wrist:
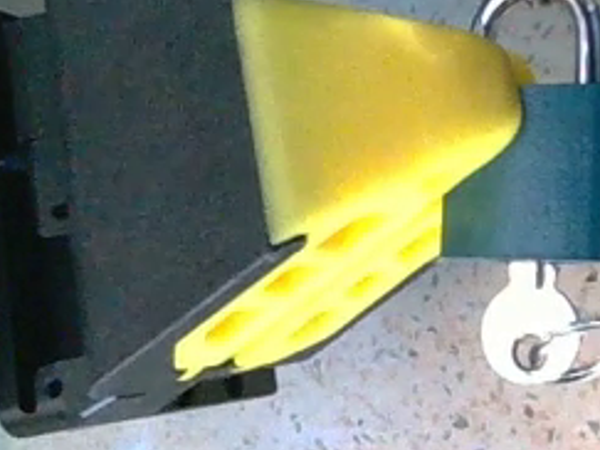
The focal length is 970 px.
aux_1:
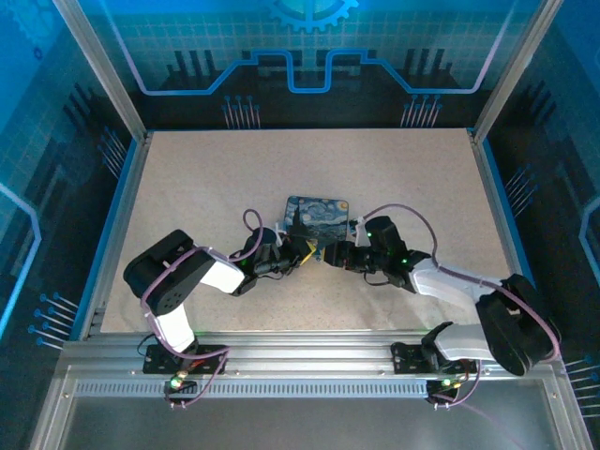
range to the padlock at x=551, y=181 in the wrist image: 13 cm
